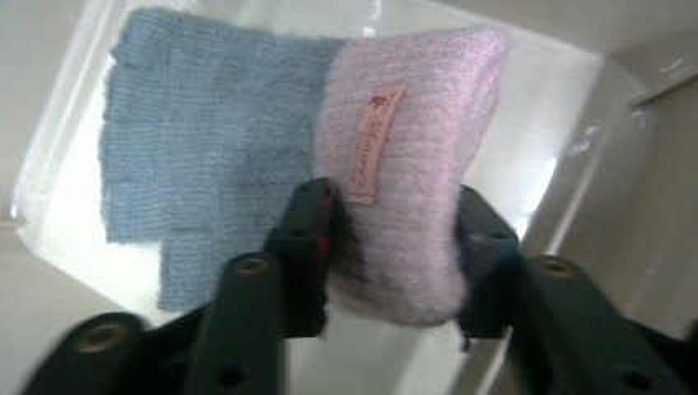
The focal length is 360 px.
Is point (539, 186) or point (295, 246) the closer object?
point (295, 246)

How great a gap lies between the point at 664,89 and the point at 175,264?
0.591 ft

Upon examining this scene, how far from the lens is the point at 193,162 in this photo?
121 mm

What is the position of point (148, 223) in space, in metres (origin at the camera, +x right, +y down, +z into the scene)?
(-0.071, 0.009, 0.126)

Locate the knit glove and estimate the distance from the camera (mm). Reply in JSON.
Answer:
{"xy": [214, 155], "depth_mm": 120}

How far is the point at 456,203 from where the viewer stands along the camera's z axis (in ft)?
0.270

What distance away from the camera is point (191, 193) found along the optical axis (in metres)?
0.120

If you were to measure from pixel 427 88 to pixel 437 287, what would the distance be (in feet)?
0.147

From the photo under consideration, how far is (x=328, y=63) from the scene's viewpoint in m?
0.120

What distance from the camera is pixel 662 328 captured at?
0.124m

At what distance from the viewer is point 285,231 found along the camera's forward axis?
0.075m

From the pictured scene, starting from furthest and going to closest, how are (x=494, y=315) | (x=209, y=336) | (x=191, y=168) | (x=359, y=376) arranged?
1. (x=359, y=376)
2. (x=191, y=168)
3. (x=494, y=315)
4. (x=209, y=336)

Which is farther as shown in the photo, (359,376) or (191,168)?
(359,376)

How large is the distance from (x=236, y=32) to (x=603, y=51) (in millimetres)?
132

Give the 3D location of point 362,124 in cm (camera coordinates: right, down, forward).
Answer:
(0.3, -1.8, 8.8)

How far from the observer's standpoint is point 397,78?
0.086m

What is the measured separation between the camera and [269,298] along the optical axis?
6.1 centimetres

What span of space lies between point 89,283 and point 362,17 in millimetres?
173
